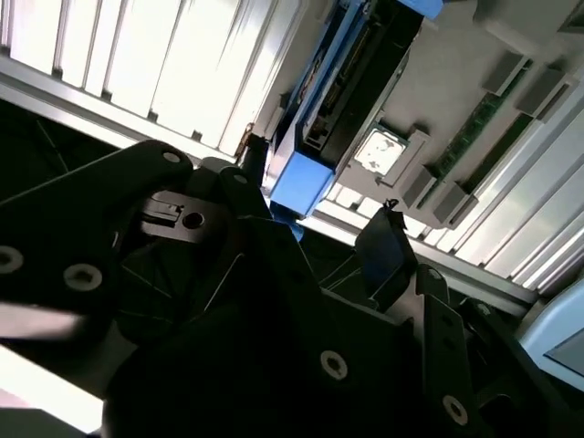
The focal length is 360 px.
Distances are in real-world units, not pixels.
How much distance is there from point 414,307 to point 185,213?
68 mm

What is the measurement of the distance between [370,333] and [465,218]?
308 millimetres

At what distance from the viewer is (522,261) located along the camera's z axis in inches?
14.87

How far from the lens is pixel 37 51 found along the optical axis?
0.911 ft

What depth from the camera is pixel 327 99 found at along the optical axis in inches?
5.90

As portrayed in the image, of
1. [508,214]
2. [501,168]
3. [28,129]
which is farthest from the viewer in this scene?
[28,129]

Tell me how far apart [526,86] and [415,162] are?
0.328ft

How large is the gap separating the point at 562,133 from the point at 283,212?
286 millimetres

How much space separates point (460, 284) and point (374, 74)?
0.32 meters

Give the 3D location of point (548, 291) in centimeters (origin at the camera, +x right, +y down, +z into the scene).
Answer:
(28.6, 8.2, 39.5)

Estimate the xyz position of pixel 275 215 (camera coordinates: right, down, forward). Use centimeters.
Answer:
(-0.7, -0.1, 16.8)

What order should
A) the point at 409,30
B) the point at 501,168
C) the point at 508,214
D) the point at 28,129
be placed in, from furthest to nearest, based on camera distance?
the point at 28,129
the point at 508,214
the point at 501,168
the point at 409,30

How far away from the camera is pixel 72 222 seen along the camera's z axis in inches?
2.70

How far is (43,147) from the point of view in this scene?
114.6 cm

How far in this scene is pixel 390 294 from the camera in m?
0.12

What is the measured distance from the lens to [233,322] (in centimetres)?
7.3

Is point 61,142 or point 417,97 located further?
point 61,142

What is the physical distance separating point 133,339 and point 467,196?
30.3cm

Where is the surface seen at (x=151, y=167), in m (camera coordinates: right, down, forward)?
(-0.036, -0.013, 0.094)

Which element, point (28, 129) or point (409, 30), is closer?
point (409, 30)

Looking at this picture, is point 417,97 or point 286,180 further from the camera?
point 417,97

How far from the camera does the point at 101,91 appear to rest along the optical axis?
11.54 inches

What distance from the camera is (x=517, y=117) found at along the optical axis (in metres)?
0.29
